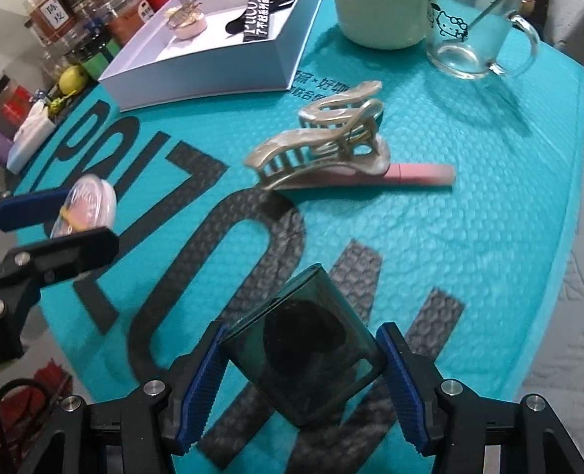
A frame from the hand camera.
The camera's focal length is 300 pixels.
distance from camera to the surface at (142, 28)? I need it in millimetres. 303 mm
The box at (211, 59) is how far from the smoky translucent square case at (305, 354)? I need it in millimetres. 256 mm
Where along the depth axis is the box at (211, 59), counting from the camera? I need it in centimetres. 23.6 cm
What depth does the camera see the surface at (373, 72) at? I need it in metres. 0.251 m
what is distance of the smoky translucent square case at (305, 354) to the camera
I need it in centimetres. 10.9 cm
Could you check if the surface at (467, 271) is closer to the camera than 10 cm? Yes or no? no
